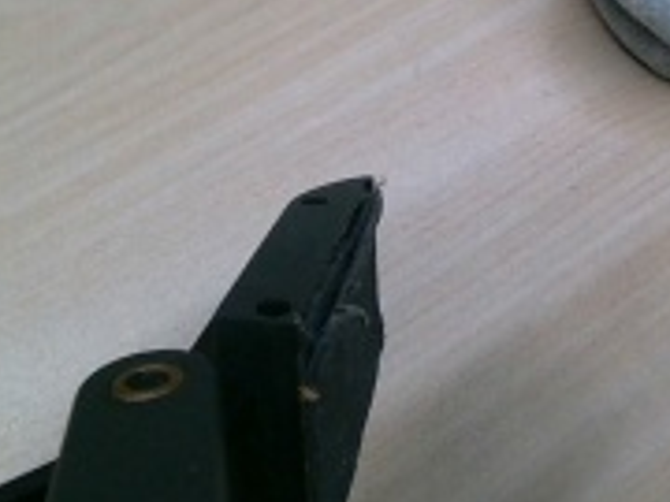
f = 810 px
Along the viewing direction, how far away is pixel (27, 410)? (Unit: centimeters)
12.7
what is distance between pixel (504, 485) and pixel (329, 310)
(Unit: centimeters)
5.2
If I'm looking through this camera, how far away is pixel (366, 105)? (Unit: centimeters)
14.9
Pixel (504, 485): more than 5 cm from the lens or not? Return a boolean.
True
